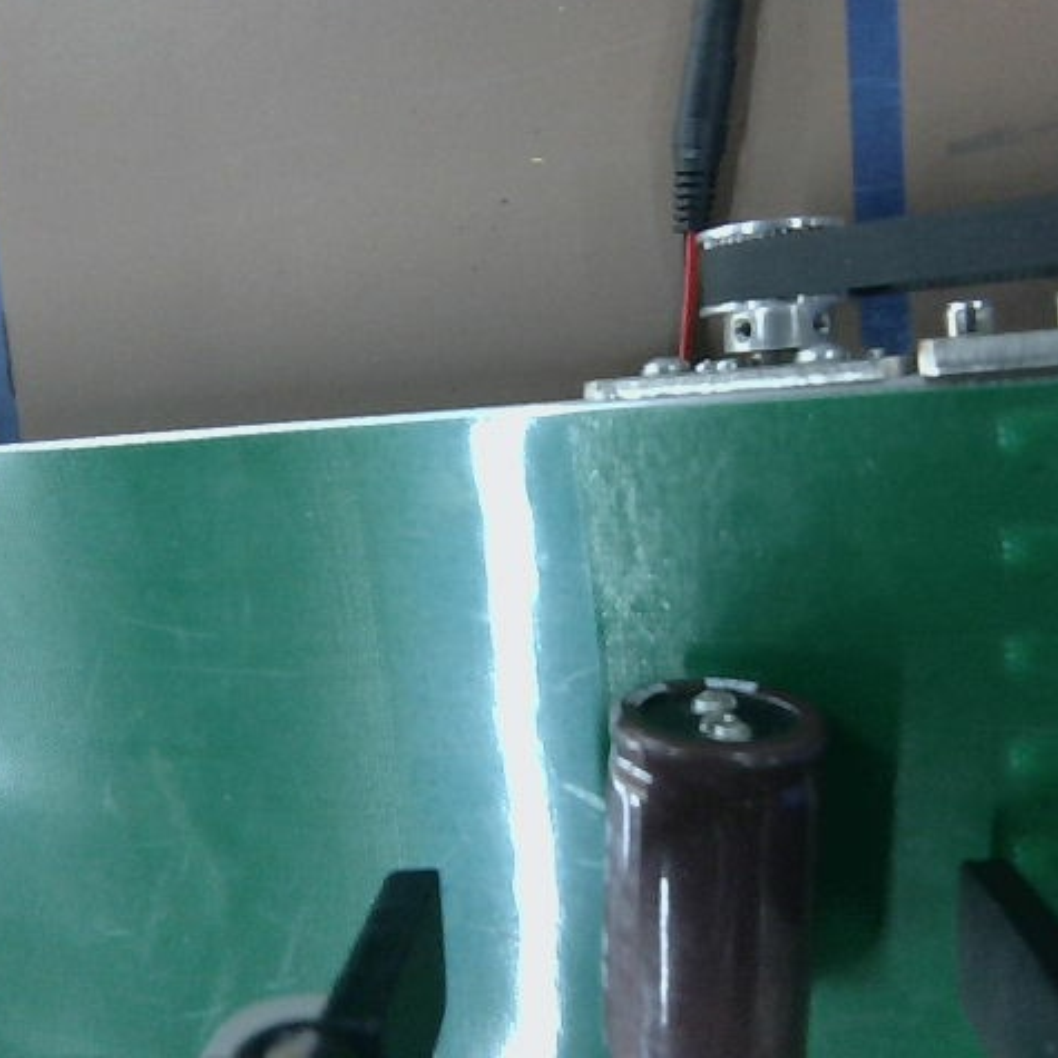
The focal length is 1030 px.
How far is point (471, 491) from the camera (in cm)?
17.2
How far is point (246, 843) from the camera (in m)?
0.20
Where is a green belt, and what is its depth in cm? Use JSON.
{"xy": [188, 725], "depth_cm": 19.9}
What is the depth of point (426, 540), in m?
0.18
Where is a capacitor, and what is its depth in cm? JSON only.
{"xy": [711, 811], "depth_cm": 13.7}
